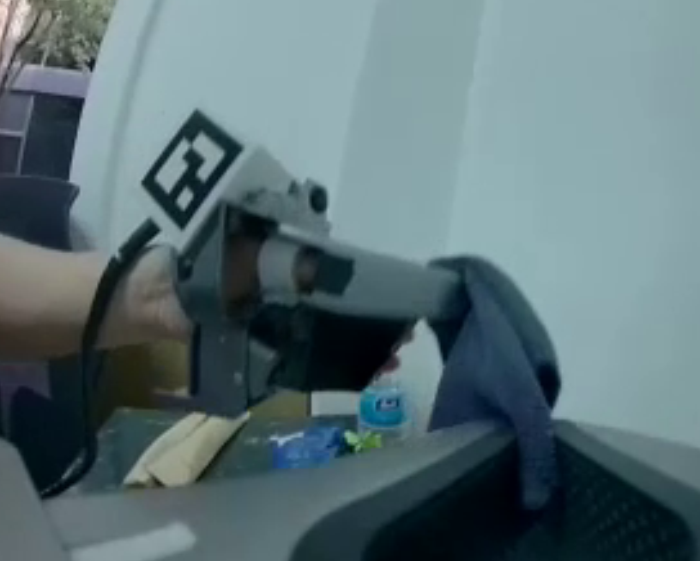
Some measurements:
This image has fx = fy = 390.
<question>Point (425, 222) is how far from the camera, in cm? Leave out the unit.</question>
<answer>65.8</answer>
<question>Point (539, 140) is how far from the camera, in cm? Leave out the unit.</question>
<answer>40.9</answer>
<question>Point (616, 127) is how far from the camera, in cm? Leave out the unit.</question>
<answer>28.0</answer>
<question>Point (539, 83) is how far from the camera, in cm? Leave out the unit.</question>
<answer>41.7</answer>
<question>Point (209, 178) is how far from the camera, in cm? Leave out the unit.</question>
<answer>20.7</answer>
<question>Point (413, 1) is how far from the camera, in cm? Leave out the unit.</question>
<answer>61.0</answer>
